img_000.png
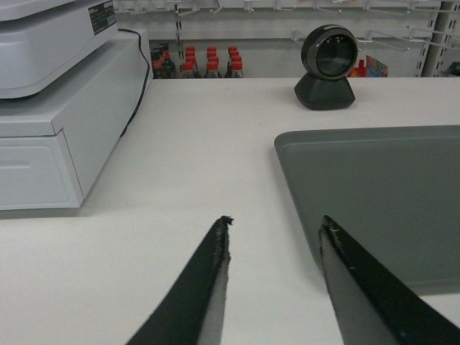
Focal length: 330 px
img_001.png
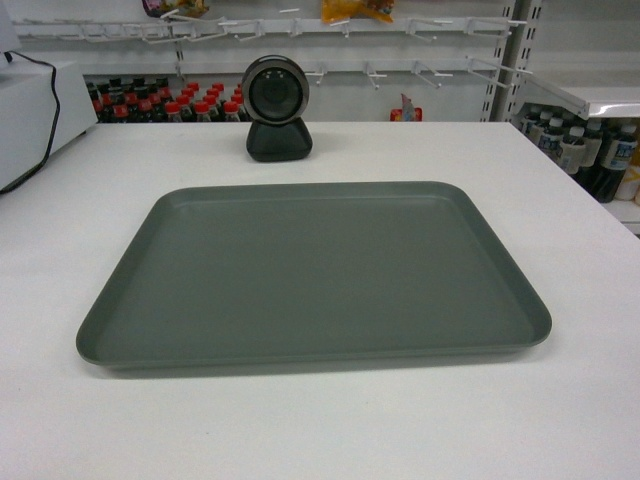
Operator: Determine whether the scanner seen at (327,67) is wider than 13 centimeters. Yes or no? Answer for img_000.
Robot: no
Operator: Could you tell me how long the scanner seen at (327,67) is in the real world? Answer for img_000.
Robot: 14.0 centimeters
